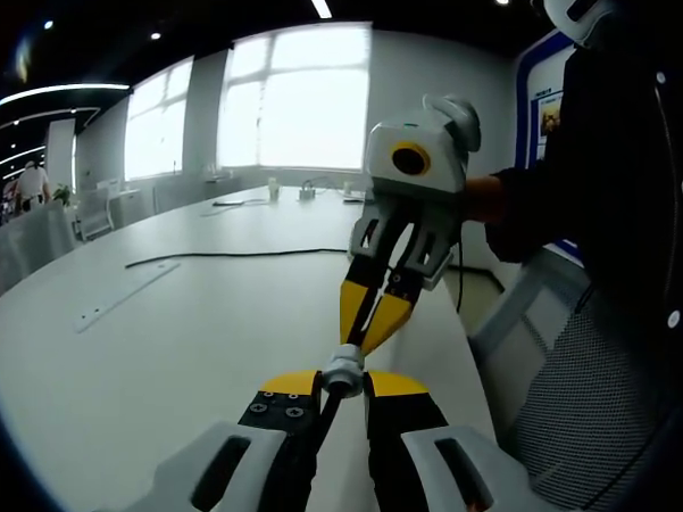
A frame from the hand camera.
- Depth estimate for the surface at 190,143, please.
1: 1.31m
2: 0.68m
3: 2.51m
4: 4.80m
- 3
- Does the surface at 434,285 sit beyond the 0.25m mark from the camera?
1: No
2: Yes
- 1
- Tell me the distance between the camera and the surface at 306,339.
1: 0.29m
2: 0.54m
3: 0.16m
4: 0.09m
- 1
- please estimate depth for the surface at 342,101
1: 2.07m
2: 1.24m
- 1
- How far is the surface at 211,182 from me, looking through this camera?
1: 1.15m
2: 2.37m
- 2
